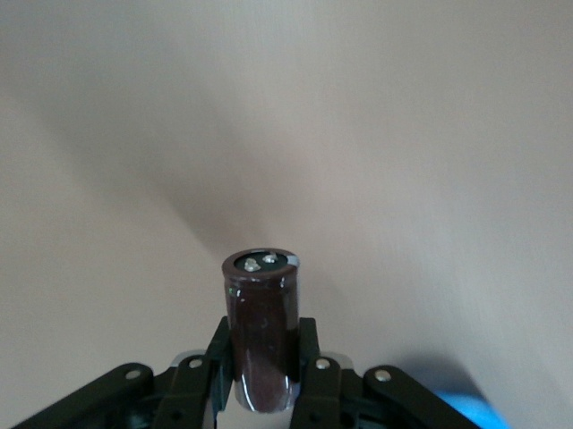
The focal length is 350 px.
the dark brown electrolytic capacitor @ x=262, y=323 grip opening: 2.5 cm
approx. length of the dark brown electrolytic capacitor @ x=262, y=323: 6.1 cm
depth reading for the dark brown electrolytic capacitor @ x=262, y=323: 12.1 cm
